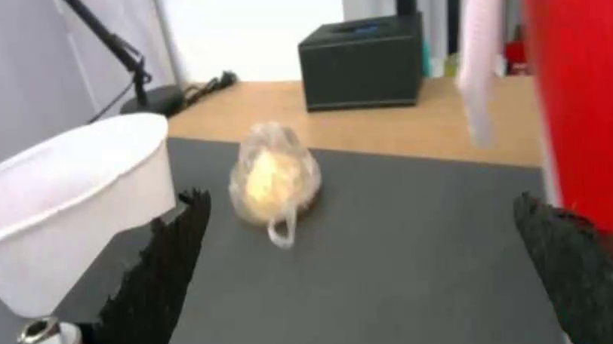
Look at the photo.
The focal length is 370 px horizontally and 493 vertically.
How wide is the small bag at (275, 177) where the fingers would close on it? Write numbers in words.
ten centimetres
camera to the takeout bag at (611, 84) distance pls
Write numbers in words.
twelve centimetres
